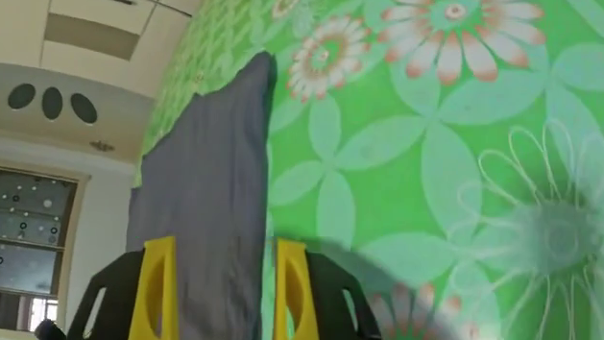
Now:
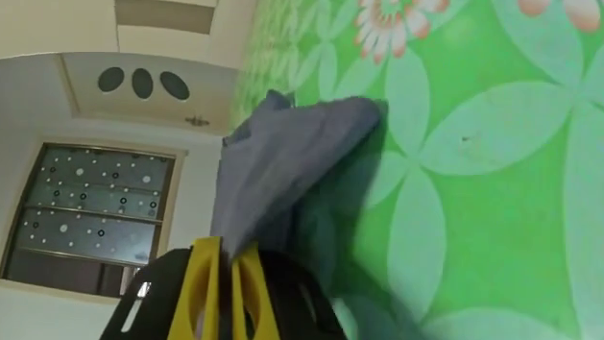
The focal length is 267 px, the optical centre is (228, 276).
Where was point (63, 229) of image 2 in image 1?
out of view
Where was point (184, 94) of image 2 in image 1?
[92, 117]
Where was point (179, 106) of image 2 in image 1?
[85, 129]
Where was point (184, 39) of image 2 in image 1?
[106, 62]
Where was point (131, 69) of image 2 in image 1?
[43, 87]
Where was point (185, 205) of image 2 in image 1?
[87, 231]
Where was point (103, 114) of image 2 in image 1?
[8, 133]
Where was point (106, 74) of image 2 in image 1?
[17, 90]
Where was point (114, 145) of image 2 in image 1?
[17, 166]
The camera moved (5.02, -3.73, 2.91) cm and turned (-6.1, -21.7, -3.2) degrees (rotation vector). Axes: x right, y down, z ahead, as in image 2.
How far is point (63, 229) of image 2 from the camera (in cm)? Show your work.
Same point in image 1: out of view, so can't triangulate
Depth ≈ 212.8 cm
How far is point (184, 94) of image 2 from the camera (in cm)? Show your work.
Same point in image 1: (92, 117)
Lens distortion: too large to triangulate
Depth ≈ 192.2 cm
